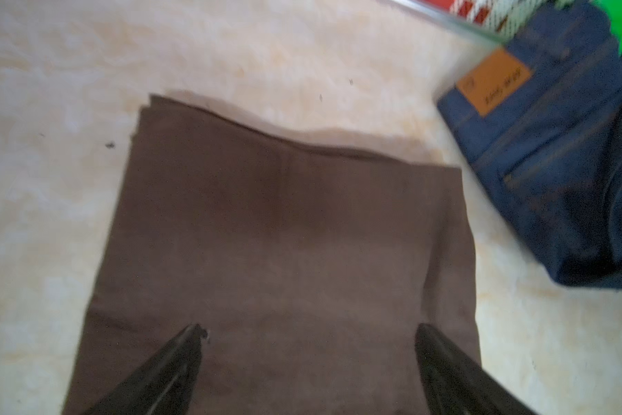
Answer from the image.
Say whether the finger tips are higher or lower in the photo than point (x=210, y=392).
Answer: higher
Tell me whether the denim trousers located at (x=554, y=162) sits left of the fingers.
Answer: no
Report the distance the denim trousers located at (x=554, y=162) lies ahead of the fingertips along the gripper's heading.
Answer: roughly 19.7 cm
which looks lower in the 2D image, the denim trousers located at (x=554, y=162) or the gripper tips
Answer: the gripper tips
